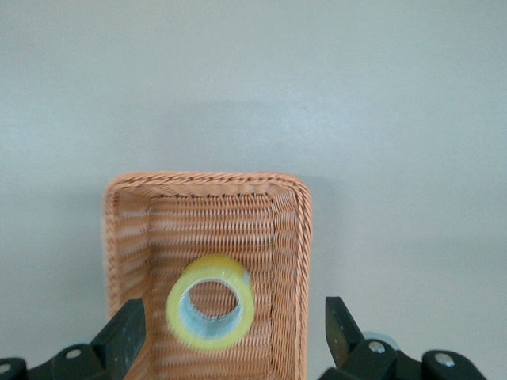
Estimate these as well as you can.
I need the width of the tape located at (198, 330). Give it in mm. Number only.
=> 108
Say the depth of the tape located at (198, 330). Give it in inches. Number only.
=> 15.6
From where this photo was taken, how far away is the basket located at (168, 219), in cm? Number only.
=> 41.6
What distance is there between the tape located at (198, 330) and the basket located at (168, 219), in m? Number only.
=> 0.151
